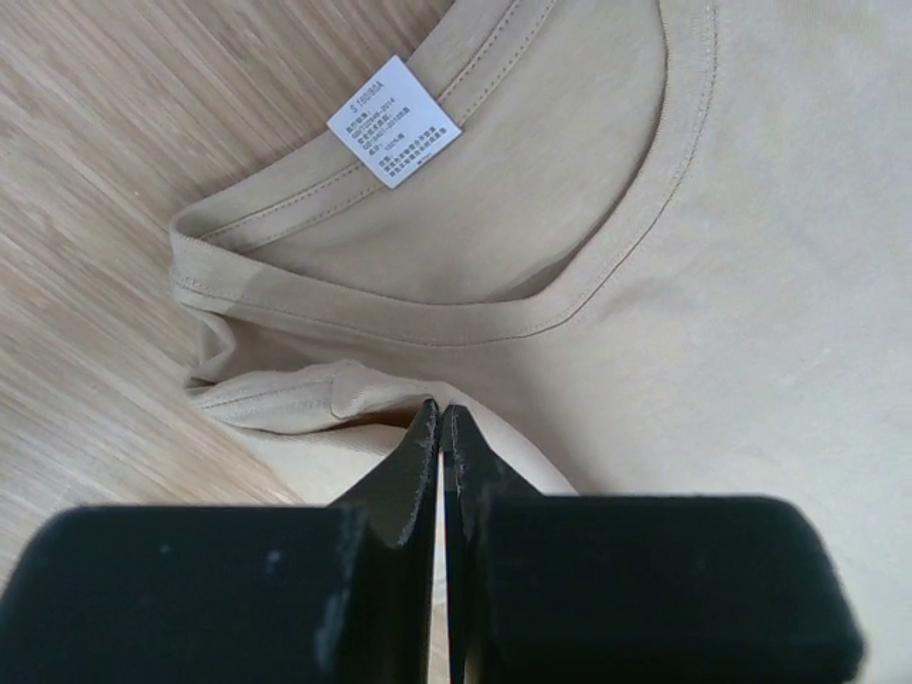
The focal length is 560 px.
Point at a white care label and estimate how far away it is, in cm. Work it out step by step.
Pixel: (394, 127)
Endpoints: (361, 90), (428, 159)
Size in pixels = sqrt((428 - 361)^2 + (159 - 90)^2) = 96 px
Real size: about 3.1 cm
Depth = focal length * real size / size in pixels = 560 * 3.1 / 96 = 18.1 cm
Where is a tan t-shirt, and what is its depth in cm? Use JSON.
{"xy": [650, 264], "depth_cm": 22.0}
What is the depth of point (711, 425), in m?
0.27
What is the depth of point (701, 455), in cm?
27.7
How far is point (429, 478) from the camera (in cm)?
9.6
